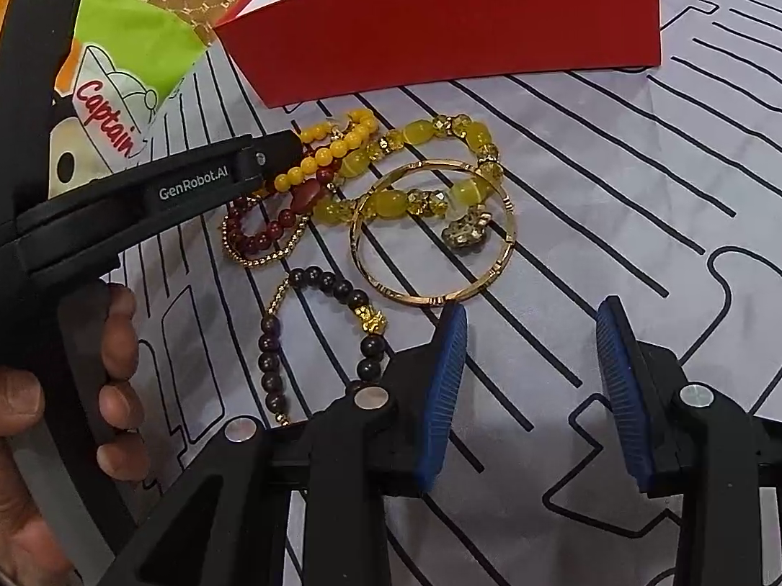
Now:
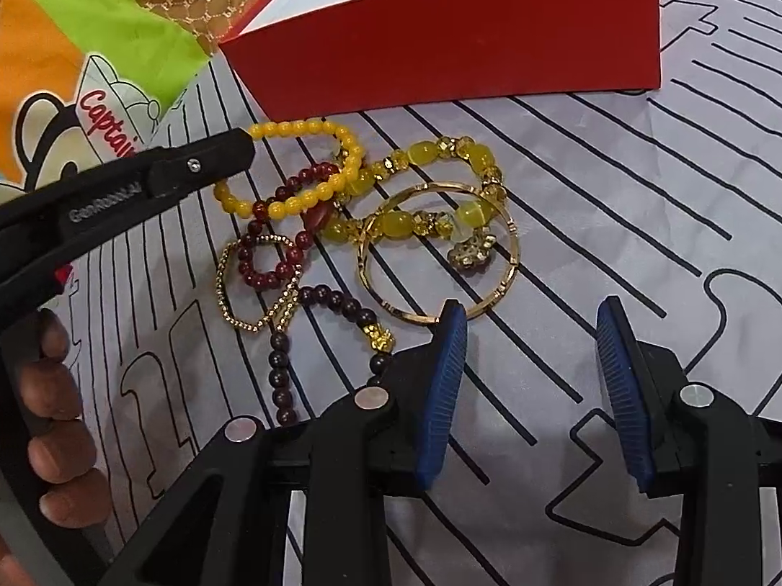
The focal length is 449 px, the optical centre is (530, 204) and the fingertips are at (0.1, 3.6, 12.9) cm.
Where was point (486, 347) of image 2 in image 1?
[482, 331]
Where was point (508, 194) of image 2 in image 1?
[504, 172]
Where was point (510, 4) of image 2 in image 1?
out of view
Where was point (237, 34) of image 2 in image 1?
[233, 17]
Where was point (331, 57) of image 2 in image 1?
[326, 37]
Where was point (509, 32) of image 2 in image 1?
[506, 8]
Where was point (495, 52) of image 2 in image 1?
[492, 30]
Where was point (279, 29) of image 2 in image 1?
[275, 11]
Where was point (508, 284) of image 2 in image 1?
[504, 263]
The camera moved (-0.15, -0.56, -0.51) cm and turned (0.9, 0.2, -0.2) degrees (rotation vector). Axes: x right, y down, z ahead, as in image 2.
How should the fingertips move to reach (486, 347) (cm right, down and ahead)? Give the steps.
Same point in image 1: (482, 331)
Lens distortion: too large to triangulate
Depth ≈ 13.9 cm
Right of the camera ≈ -1.4 cm
Down from the camera ≈ 4.6 cm
Offset = (right, down, depth) − fingertips = (-1.4, 4.6, 13.9) − (0.1, 3.6, 12.9) = (-1.5, 1.0, 1.0) cm
If I closed now, would that point be between the fingertips? maybe
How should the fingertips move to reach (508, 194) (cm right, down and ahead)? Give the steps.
Same point in image 1: (504, 172)
Lens distortion: small
Corrected for the turn = (504, 172) rotated by (-0.9, -0.2, 0.2) degrees = (503, 179)
Parallax in y = 179 − 194 = -15 px
Pixels from centre = 179 − 204 = -25 px
Depth = (focal length × move down − pixels from centre × move ahead) / parallax = (449 × (-0.56) − (-25) × (-0.51)) / (-15) = (-251.44 − 12.75) / (-15) = -264.19 / (-15) = 17.6 cm
Right of the camera = (x − centre x) × depth / focal length = (508 − 530) × 17.6 / 449 = -0.9 cm
Down from the camera = (y − centre y) × depth / focal length = (194 − 204) × 17.6 / 449 = -0.4 cm
Offset = (right, down, depth) − fingertips = (-0.9, -0.4, 17.6) − (0.1, 3.6, 12.9) = (-1.0, -4.0, 4.7) cm
If I closed now, would that point be between the fingertips? no
